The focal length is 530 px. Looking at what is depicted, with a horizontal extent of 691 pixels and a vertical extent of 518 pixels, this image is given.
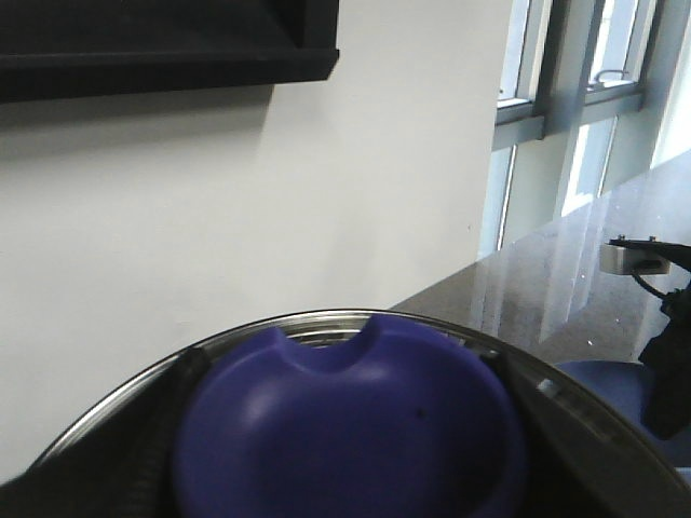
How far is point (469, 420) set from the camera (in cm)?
10.3

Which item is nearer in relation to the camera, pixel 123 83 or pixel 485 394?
pixel 485 394

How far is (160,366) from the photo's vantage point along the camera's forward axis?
0.163 metres

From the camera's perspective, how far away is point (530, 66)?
145.9 cm

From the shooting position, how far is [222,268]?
1.521ft

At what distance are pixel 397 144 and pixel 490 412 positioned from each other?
50.6cm

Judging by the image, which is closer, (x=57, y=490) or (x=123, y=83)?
(x=57, y=490)

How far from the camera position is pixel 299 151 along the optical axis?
0.488 m

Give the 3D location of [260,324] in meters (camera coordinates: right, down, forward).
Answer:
(-0.027, 0.027, 0.167)

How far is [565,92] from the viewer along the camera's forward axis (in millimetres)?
1464

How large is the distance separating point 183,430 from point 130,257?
0.341 meters

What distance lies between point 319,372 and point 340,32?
42.9 centimetres

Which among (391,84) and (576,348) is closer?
(391,84)

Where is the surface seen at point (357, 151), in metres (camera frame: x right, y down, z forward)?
(0.012, -0.088, 0.545)

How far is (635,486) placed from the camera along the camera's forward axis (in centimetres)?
6.8

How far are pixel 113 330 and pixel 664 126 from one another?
2.216 m

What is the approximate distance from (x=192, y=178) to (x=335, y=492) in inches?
13.95

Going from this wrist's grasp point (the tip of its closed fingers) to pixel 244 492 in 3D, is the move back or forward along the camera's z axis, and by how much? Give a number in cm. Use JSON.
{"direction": "back", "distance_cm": 2.4}

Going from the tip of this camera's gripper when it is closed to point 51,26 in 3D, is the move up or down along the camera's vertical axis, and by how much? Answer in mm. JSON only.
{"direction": "up", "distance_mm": 141}

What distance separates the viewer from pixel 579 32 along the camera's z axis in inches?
55.23

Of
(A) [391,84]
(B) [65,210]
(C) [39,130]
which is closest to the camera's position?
(C) [39,130]

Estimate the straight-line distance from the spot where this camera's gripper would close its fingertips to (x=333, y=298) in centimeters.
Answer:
47.1

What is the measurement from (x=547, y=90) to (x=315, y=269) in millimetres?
1187

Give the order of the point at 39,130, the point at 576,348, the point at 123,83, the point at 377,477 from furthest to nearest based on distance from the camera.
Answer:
the point at 576,348 > the point at 39,130 > the point at 123,83 > the point at 377,477

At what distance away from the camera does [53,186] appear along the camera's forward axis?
347 millimetres

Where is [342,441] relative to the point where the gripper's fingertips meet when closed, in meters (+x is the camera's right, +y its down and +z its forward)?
(0.000, 0.006, -0.014)

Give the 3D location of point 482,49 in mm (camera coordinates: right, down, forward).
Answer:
(164, -228, 649)
